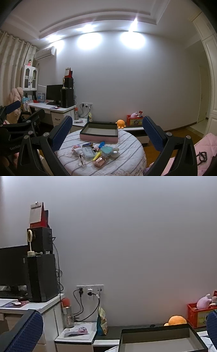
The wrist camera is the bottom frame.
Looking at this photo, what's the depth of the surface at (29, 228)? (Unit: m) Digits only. 1.47
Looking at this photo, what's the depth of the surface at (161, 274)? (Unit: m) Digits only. 1.64
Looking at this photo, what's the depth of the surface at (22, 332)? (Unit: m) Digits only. 0.09
